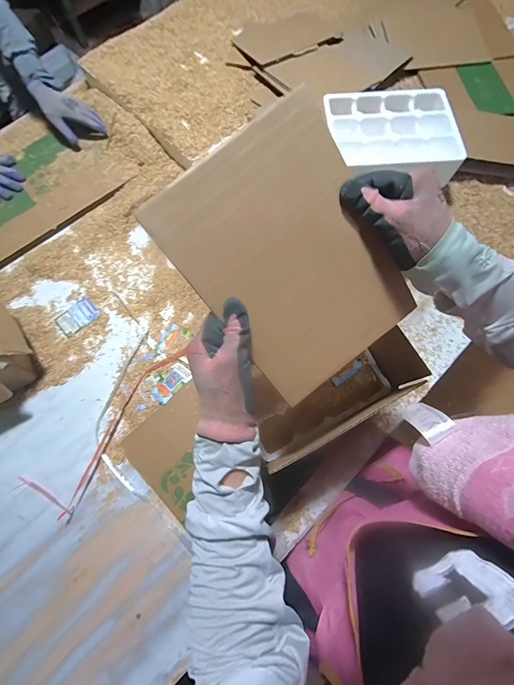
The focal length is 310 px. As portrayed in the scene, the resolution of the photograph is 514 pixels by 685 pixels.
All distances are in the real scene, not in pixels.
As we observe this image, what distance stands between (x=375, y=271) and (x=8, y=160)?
955mm

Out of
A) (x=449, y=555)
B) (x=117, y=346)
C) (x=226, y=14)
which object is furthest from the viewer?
(x=226, y=14)

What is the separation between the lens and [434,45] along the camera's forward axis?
80.7cm

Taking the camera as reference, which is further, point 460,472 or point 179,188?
point 179,188

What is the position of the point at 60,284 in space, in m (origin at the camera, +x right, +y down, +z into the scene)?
(-0.446, -0.133, 0.700)

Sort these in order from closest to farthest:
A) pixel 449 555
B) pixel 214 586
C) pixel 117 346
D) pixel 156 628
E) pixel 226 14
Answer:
pixel 449 555 → pixel 214 586 → pixel 156 628 → pixel 117 346 → pixel 226 14

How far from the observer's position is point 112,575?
533 mm

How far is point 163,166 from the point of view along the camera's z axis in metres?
0.766

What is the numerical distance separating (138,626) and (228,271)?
0.606 meters

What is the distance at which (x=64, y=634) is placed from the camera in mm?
506

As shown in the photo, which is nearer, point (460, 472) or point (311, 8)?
point (460, 472)

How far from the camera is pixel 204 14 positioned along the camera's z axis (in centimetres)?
85.5

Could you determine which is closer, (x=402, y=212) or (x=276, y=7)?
(x=402, y=212)

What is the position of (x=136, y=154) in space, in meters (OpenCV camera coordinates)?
(-0.300, -0.470, 0.768)

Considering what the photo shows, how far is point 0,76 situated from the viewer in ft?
2.559

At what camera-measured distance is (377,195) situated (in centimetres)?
27.3

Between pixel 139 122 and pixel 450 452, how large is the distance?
0.929m

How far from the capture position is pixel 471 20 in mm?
817

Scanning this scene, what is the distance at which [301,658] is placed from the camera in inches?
9.85

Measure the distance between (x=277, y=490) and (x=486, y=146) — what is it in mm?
901

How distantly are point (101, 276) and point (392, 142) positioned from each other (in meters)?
0.662

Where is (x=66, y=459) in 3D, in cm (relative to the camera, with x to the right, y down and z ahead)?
(-36.6, 22.3, 58.9)

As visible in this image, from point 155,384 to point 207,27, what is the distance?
97.6cm
